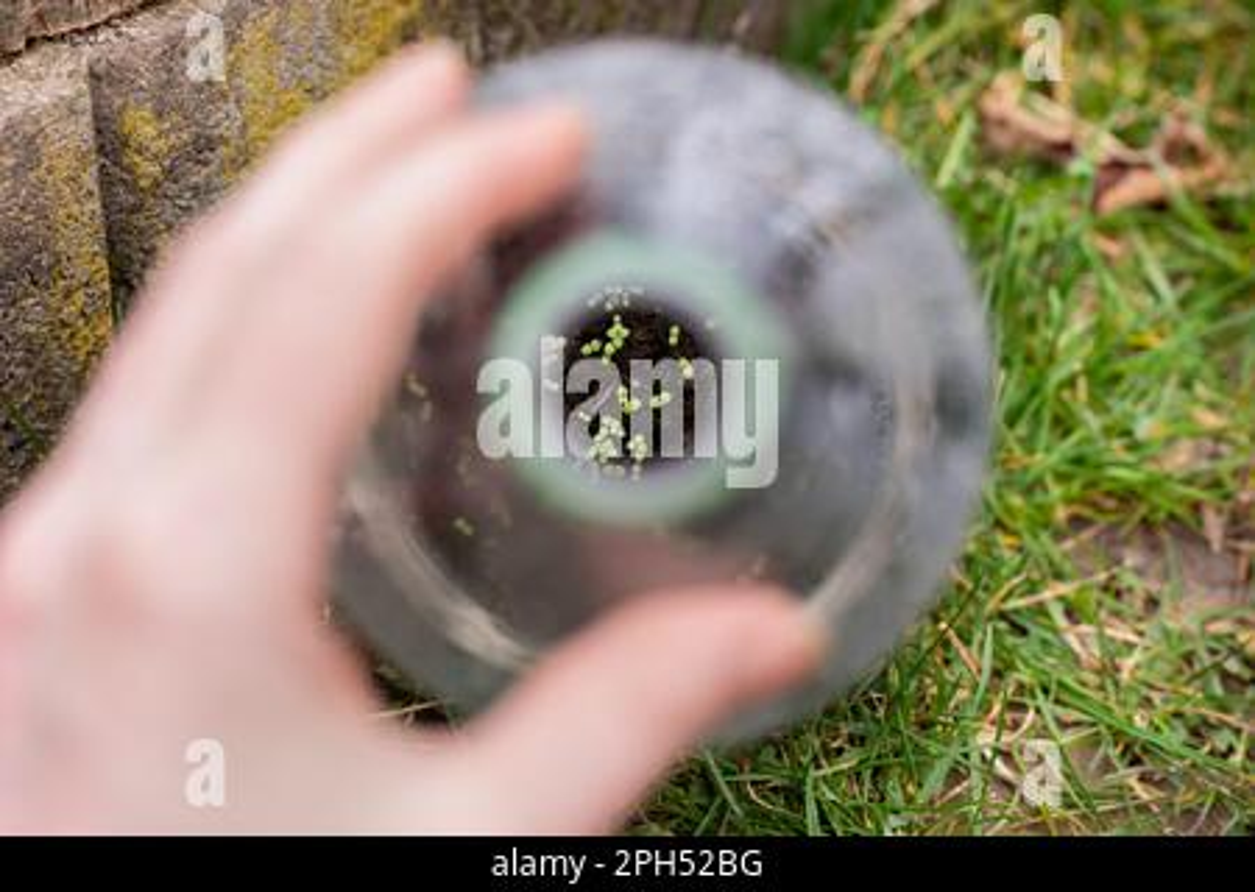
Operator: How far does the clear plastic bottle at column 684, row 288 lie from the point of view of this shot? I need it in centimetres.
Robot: The camera is separated from the clear plastic bottle at column 684, row 288 by 44.7 cm.
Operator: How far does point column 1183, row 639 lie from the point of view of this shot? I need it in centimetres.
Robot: The camera is separated from point column 1183, row 639 by 63.9 cm.
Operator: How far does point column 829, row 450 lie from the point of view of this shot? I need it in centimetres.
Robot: The camera is separated from point column 829, row 450 by 44.3 cm.
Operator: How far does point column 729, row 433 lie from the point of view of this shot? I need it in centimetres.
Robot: The camera is separated from point column 729, row 433 by 45.4 cm.
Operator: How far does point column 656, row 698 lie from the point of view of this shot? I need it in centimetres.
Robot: The camera is separated from point column 656, row 698 by 37.4 cm.
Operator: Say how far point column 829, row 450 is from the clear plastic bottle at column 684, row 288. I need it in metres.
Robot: The vector from point column 829, row 450 to the clear plastic bottle at column 684, row 288 has a length of 0.033 m.
